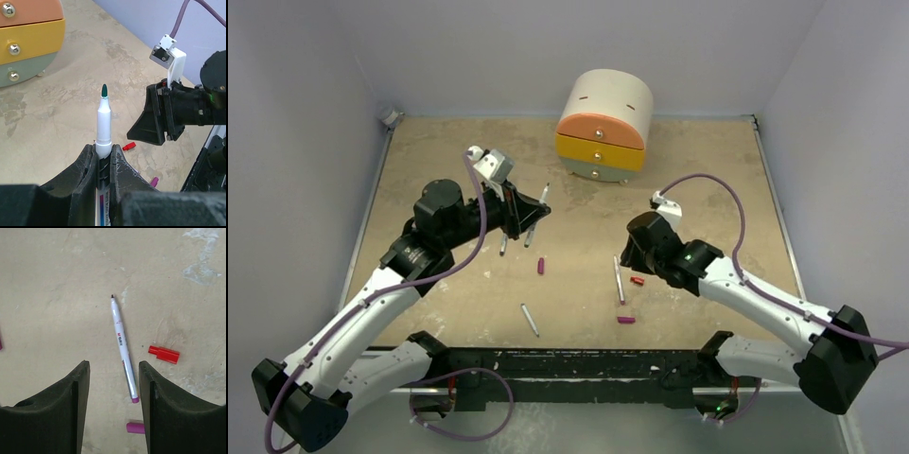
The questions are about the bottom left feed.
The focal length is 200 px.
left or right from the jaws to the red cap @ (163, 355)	right
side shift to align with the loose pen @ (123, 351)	10 mm right
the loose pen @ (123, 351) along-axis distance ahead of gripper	62 mm
